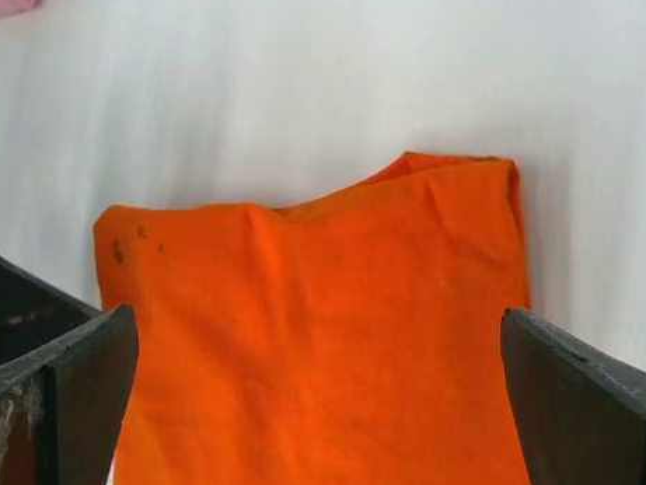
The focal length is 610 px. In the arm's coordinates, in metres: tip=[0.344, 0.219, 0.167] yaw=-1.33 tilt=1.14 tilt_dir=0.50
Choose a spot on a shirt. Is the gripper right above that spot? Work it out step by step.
Shirt: pixel (328, 360)
Going straight down, the gripper lands at: (473, 339)
Error right in the picture ≈ -0.077 m
Error up in the picture ≈ -0.009 m
Picture right, in the arm's axes = (cos(yaw), sin(yaw)) = (cos(-1.33), sin(-1.33)) = (0.238, -0.971)
Picture up, in the arm's axes = (-sin(yaw), cos(yaw)) = (0.971, 0.238)
Move = error right × picture right + error up × picture up = -0.077 × (0.238, -0.971) + (-0.009) × (0.971, 0.238) = (-0.027, 0.073) m
New position = tip + move = (0.344, 0.219) + (-0.027, 0.073) = (0.317, 0.292) m
Distance to move = √((-0.027)² + 0.073²) = 0.078 m
Lined up (within 0.02 m)? 0.078 ≥ 0.02, so no
